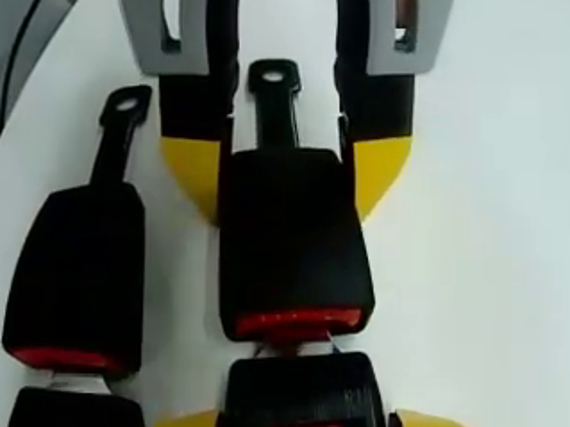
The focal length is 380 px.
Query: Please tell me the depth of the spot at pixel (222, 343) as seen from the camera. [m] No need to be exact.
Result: It's roughly 0.14 meters from the lens.
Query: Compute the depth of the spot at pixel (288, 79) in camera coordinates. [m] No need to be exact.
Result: Close to 0.19 meters.
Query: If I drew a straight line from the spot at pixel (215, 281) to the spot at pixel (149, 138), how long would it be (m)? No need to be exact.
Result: Around 0.08 meters.
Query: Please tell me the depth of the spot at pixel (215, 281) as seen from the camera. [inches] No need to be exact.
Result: Roughly 6 inches from the viewpoint.
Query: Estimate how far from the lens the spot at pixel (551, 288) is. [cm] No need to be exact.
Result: It's about 15 centimeters away.
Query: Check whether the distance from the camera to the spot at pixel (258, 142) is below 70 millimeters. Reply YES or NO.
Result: NO
